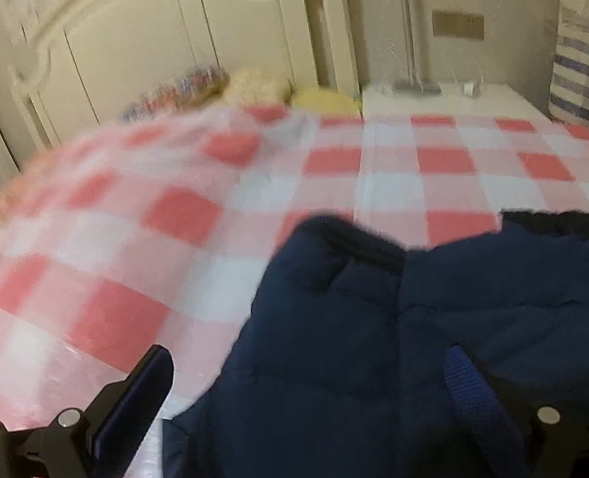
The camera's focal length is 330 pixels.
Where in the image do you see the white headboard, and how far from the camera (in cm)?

x=181, y=10, 85.6 centimetres

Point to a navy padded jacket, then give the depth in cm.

x=444, y=331, 12.3 centimetres

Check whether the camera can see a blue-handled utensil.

No

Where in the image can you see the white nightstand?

x=450, y=101

